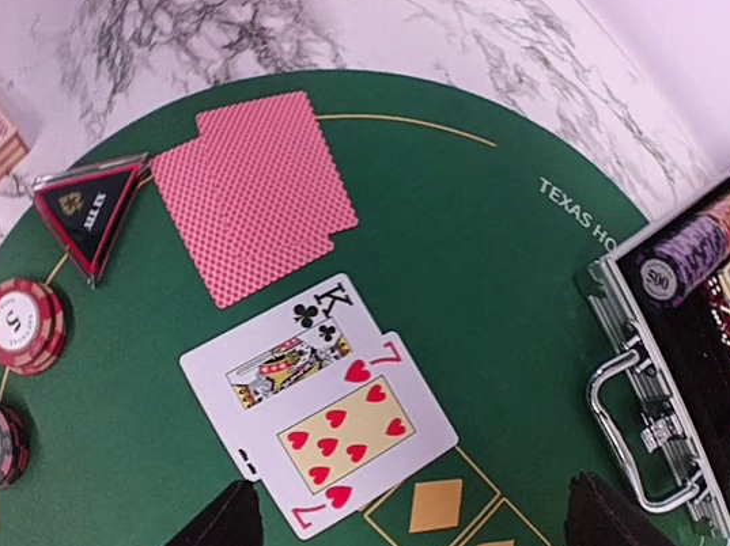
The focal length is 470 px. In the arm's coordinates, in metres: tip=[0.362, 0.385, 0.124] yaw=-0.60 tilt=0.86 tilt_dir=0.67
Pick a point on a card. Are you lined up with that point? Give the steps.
Card: at (343, 436)
Spot straight below the gripper: (333, 471)
Error right in the image ~ 0.005 m
Error up in the image ~ 0.016 m
Image right, in the arm's axes = (cos(yaw), sin(yaw)) = (cos(-0.60), sin(-0.60)) = (0.825, -0.565)
Image up, in the arm's axes = (-sin(yaw), cos(yaw)) = (0.565, 0.825)
Move = error right * image right + error up * image up = 0.005 * (0.825, -0.565) + 0.016 * (0.565, 0.825) = (0.013, 0.010) m
New position = tip + move = (0.362, 0.385) + (0.013, 0.010) = (0.375, 0.395) m
Distance to move = sqrt(0.013**2 + 0.010**2) = 0.016 m
Lined up (within 0.02 m)? 0.016 < 0.02, so yes
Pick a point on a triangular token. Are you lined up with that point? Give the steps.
Triangular token: at (83, 204)
Spot straight below the gripper: (333, 471)
Error right in the image ~ -0.130 m
Error up in the image ~ 0.111 m
Image right, in the arm's axes = (cos(yaw), sin(yaw)) = (cos(-0.60), sin(-0.60)) = (0.825, -0.565)
Image up, in the arm's axes = (-sin(yaw), cos(yaw)) = (0.565, 0.825)
Move = error right * image right + error up * image up = -0.130 * (0.825, -0.565) + 0.111 * (0.565, 0.825) = (-0.045, 0.165) m
New position = tip + move = (0.362, 0.385) + (-0.045, 0.165) = (0.317, 0.550) m
Distance to move = sqrt((-0.045)**2 + 0.165**2) = 0.171 m
Lined up (within 0.02 m)? 0.171 >= 0.02, so no
